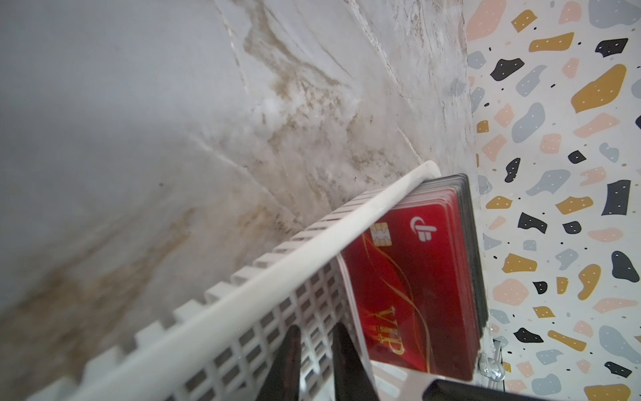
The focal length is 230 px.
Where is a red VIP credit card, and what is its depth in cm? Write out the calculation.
Location: (406, 261)
Edge pixels: (355, 298), (470, 282)
Apparent size = sqrt((470 - 355)**2 + (298 - 282)**2) = 116 px
Physical size ~ 5.2 cm
Distance from the camera = focal length * physical size / apparent size = 230 * 5.2 / 116 = 10.3 cm
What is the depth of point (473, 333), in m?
0.10
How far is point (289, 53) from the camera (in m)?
0.11
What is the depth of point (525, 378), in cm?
49.3
